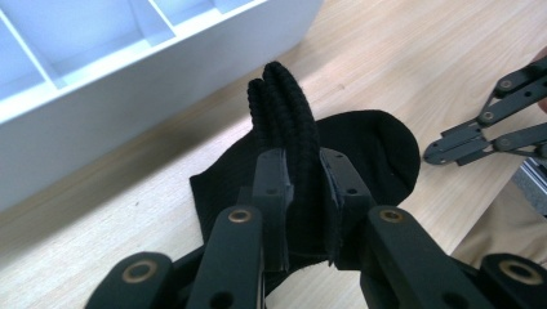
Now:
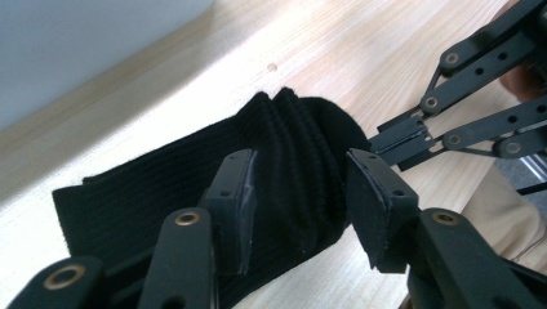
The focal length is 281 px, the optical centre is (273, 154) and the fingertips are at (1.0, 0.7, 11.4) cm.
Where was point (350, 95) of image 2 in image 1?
[401, 110]
